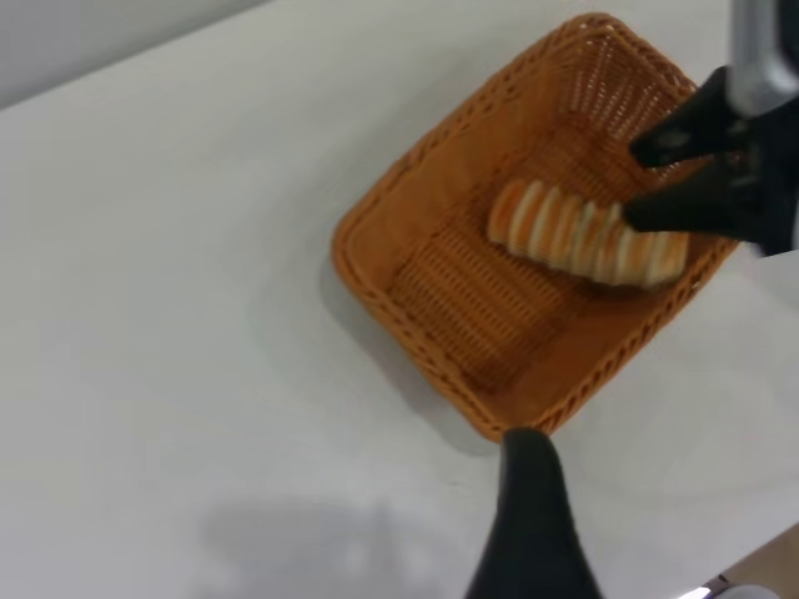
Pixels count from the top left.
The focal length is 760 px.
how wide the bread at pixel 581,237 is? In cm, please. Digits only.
5
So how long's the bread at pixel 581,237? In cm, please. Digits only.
15
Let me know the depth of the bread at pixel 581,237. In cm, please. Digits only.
57
